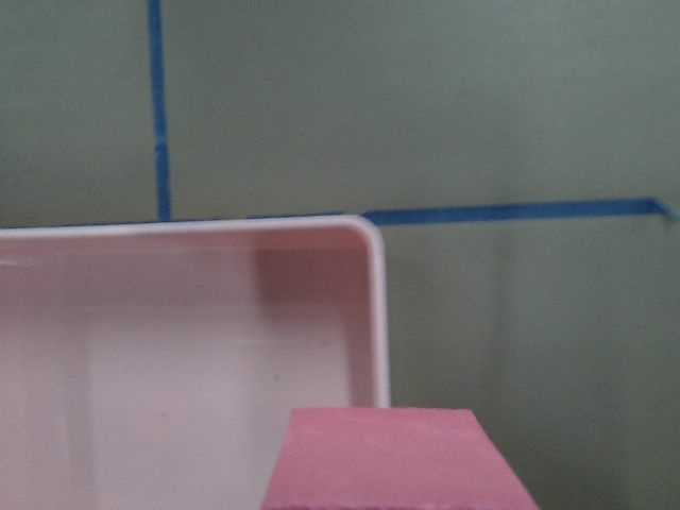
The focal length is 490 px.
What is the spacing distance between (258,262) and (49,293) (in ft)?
0.525

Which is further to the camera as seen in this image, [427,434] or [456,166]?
[456,166]

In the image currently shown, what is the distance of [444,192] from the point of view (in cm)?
30.6

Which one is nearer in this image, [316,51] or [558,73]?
[558,73]

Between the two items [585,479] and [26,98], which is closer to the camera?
[585,479]

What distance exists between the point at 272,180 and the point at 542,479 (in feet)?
0.821

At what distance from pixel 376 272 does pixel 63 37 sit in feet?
1.015

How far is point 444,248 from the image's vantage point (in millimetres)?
305

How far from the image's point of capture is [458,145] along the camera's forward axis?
0.999ft

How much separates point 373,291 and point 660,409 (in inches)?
7.84

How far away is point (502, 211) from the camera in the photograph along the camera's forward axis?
0.299 m

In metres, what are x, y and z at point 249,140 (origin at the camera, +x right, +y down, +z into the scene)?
(-0.062, -0.076, 0.329)

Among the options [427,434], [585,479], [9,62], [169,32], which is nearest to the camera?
[427,434]

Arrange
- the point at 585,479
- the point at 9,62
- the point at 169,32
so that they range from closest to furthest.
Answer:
1. the point at 585,479
2. the point at 169,32
3. the point at 9,62

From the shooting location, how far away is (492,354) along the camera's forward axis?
300 millimetres

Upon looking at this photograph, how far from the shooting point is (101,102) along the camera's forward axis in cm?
35.0

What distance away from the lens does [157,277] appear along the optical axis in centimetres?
33.8

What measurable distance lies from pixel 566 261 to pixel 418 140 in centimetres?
11.6

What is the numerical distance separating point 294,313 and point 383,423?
0.569ft

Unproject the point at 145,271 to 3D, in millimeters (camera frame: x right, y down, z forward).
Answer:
(-136, 12, 340)

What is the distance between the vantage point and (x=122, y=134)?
34.6cm

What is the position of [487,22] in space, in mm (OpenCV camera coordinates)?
(90, -142, 302)

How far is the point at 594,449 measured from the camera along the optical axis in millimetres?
289
